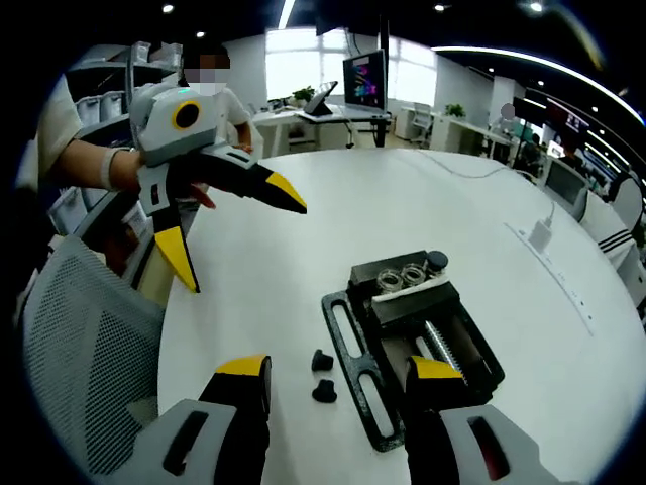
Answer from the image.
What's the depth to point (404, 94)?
Point (404, 94) sits about 333.3 centimetres away.
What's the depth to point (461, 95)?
Point (461, 95) sits about 314.7 centimetres away.
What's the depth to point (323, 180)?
Point (323, 180) sits about 41.9 centimetres away.
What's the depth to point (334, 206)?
Point (334, 206) sits about 34.0 centimetres away.
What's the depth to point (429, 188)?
Point (429, 188) sits about 41.0 centimetres away.
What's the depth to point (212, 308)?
Point (212, 308) sits about 19.7 centimetres away.
